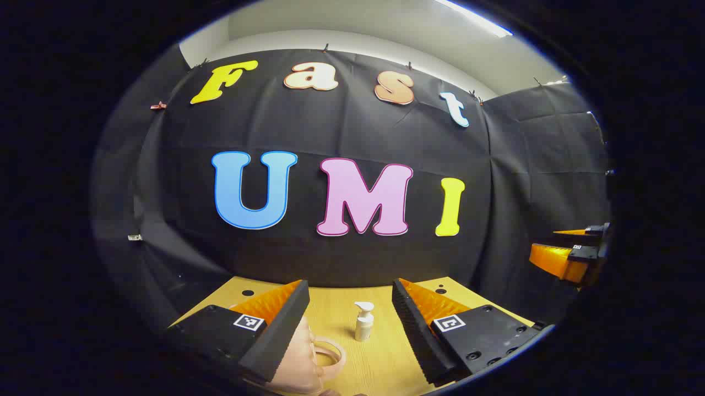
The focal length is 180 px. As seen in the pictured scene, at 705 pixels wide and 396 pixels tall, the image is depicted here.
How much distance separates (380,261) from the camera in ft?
2.293

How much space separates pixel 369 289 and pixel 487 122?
128.3cm

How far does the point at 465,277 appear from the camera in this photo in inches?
31.31

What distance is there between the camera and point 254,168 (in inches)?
22.24

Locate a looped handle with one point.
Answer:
(329,352)

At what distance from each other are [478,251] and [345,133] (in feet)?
3.149

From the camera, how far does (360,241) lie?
67.5cm

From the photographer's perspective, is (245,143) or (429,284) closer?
(245,143)

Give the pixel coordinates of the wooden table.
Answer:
(380, 363)

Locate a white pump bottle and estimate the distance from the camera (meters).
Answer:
(363,322), 0.347 meters

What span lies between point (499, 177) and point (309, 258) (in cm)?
108.5

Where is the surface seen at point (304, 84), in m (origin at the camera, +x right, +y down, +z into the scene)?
(-0.226, -0.576, 0.589)

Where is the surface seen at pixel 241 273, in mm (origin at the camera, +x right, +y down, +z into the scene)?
(-537, 382, 640)

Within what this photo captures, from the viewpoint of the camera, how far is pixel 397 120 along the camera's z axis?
671 mm

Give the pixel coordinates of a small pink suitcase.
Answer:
[300,360]

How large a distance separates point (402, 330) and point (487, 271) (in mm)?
702

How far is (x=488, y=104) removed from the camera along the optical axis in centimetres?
77.5

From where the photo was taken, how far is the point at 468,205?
2.490ft

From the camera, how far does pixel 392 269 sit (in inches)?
28.08

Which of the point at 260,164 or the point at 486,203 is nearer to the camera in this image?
the point at 260,164
